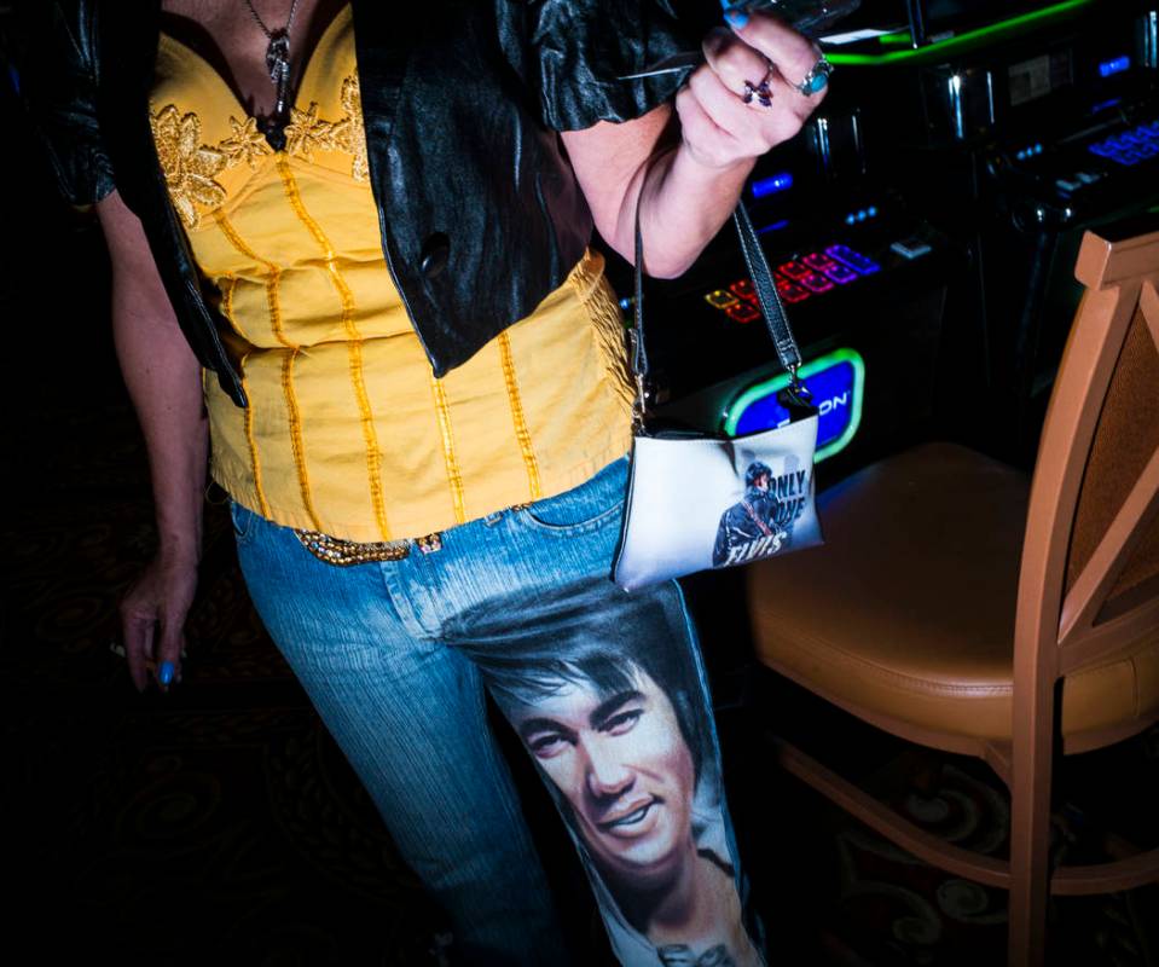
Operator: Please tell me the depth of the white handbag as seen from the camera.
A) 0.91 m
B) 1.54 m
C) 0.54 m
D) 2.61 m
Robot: B)
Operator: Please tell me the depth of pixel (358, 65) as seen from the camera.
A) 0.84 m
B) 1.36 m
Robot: B)
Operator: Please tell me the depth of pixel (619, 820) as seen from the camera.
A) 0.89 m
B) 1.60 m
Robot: B)
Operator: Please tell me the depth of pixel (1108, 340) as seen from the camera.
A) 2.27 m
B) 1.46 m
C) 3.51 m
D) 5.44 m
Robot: B)
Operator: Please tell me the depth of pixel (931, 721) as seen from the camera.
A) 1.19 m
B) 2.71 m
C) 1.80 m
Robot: C)
